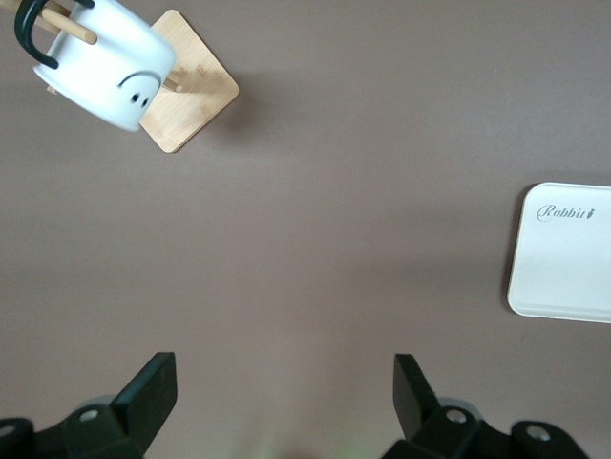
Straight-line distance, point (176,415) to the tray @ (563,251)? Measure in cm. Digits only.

74

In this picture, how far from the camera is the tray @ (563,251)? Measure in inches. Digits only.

23

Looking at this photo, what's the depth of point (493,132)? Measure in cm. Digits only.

58

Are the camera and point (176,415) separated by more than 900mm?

Nope.

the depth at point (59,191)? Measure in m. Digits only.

0.63

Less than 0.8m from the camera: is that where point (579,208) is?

Yep.

